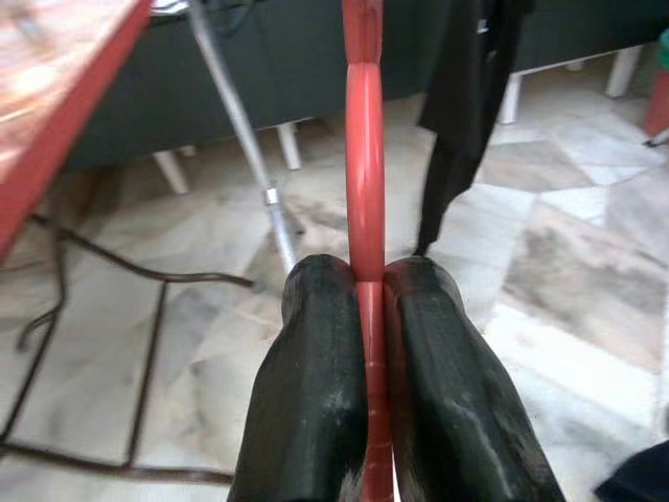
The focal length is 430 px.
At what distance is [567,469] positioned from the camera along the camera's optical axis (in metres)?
0.707

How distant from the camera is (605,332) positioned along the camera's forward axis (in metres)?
0.862

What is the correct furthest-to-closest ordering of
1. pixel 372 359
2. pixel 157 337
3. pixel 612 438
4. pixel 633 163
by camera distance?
pixel 633 163
pixel 157 337
pixel 612 438
pixel 372 359

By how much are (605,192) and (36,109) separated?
1255mm

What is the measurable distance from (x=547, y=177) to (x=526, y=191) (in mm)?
91

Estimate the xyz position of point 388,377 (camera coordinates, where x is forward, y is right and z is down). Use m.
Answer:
(0.086, 0.010, 0.026)

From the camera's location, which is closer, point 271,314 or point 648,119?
point 271,314

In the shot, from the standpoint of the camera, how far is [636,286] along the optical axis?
925 mm

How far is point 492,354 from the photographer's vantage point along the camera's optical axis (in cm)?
6.7

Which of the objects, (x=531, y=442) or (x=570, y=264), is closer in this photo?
(x=531, y=442)

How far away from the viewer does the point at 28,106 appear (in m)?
0.251

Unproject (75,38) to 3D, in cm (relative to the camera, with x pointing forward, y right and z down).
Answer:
(34.4, -21.3, -16.9)

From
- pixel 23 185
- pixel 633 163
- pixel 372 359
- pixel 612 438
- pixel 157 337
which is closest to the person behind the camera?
pixel 372 359

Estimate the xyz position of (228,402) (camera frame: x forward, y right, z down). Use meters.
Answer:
(0.871, -0.229, 0.314)

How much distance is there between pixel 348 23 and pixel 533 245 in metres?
1.062

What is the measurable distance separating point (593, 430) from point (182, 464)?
74.2 centimetres

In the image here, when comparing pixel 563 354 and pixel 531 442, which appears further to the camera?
pixel 563 354

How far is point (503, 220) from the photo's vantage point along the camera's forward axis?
44.16 inches

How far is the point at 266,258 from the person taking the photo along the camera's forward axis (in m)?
1.151

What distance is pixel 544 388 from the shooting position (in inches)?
31.61

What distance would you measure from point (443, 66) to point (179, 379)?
80.0 centimetres

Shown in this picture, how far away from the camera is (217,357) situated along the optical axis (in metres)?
0.949
